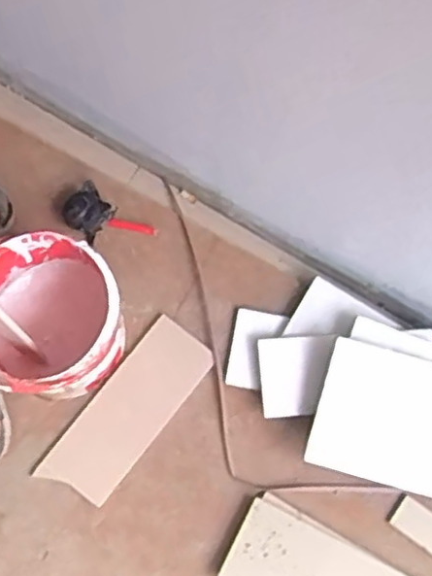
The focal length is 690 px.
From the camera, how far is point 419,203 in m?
0.802

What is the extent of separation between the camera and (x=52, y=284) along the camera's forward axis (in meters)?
0.933

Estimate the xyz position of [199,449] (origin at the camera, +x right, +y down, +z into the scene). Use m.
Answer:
(-0.023, 0.223, 0.946)

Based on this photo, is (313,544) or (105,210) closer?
(313,544)

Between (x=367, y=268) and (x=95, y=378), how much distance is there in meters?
0.399

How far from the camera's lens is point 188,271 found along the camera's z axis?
1032 mm

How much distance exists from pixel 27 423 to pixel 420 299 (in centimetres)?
56.6

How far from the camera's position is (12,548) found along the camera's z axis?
90.6 cm

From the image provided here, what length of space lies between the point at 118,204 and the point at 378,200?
0.397 m

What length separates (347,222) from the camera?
0.906 metres

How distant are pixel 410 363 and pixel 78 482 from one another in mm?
470

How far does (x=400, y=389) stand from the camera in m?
0.929

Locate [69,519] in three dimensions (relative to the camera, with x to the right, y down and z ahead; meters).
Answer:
(-0.199, 0.315, 0.918)

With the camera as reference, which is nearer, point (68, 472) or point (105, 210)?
point (68, 472)

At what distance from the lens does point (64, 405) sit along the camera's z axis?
37.47 inches

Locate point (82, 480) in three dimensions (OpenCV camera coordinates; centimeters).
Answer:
(-17.9, 25.7, 90.7)

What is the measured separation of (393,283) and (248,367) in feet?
0.751

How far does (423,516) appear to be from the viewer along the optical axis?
3.019ft

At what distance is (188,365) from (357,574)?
0.354 m

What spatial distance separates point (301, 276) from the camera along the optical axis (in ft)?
3.354

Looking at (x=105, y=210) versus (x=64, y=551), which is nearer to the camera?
(x=64, y=551)
